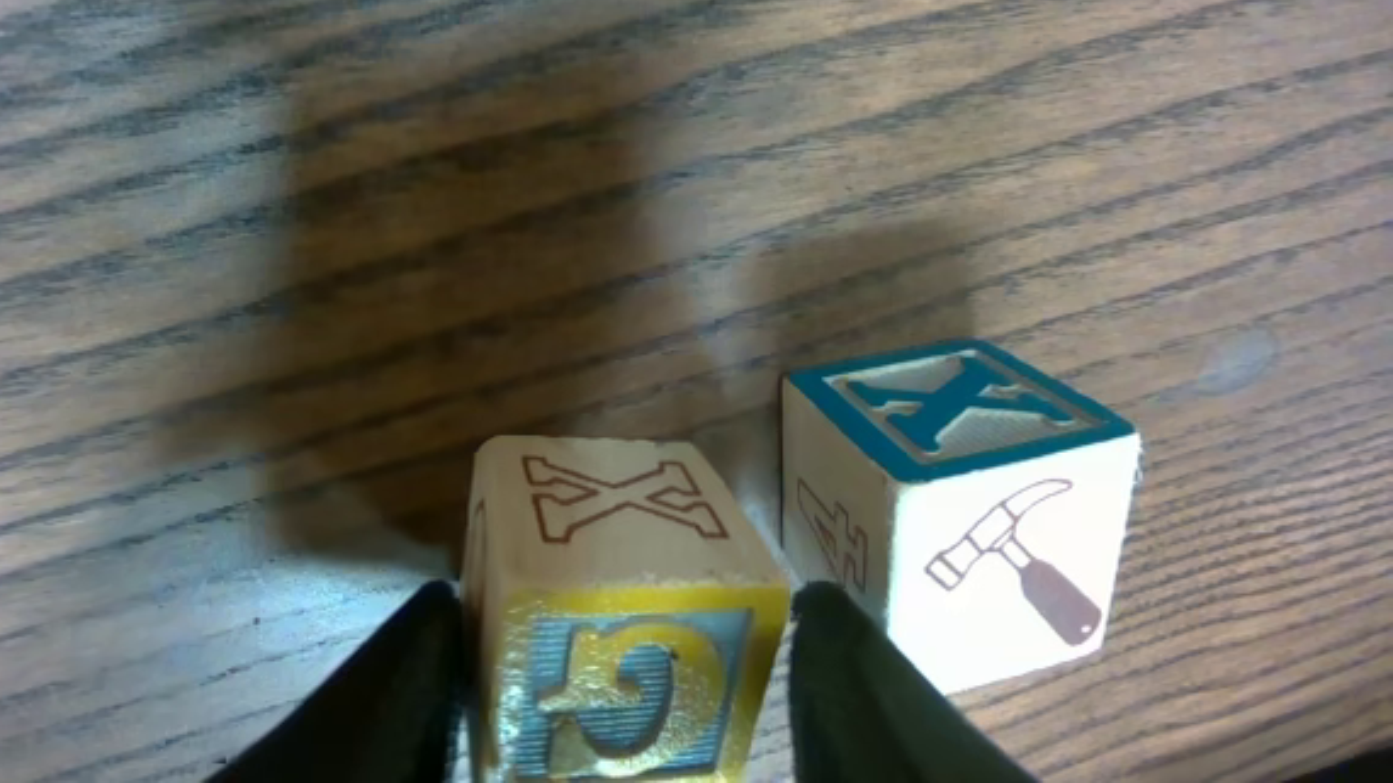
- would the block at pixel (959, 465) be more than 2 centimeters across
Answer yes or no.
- Yes
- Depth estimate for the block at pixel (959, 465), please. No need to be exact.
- Roughly 8 centimeters.
